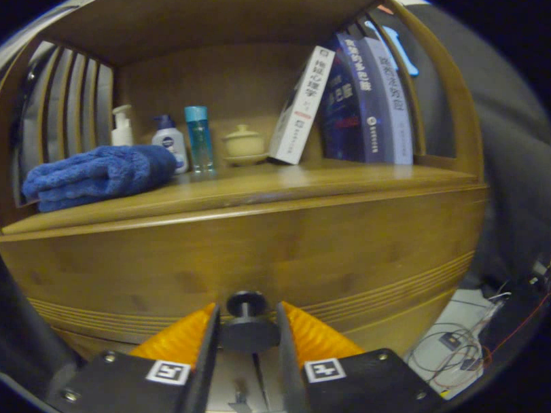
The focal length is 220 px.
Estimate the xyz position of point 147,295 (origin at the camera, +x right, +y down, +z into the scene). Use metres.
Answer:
(-0.090, 0.072, 0.126)

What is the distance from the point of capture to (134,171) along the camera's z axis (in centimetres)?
17.3

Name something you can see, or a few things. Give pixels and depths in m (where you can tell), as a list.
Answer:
- white pump bottle [122, 127]: 0.332 m
- dark round knob [246, 305]
- clear blue bottle [198, 136]
- lidded cup [244, 145]: 0.357 m
- folded blue towel [99, 173]: 0.158 m
- wooden countertop [299, 176]

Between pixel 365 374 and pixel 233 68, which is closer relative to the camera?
pixel 365 374

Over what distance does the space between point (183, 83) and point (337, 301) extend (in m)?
0.539

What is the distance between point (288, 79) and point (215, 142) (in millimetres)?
243

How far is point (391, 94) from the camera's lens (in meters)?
0.247

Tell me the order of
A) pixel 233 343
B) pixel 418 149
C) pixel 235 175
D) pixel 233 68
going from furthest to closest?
pixel 233 68
pixel 418 149
pixel 235 175
pixel 233 343

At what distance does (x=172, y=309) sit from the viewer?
13.2 cm

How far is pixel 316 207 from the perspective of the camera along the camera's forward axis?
0.433 ft

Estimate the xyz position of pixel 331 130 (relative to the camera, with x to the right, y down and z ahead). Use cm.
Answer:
(10.9, -16.8, 39.6)

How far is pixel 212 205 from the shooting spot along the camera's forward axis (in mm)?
130

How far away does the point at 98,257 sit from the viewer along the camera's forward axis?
11.5cm

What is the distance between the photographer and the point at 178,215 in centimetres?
12.5

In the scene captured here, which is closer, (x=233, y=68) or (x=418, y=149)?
(x=418, y=149)

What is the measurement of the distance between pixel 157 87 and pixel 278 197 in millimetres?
485

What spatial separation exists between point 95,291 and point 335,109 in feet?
1.439

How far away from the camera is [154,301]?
0.421 ft
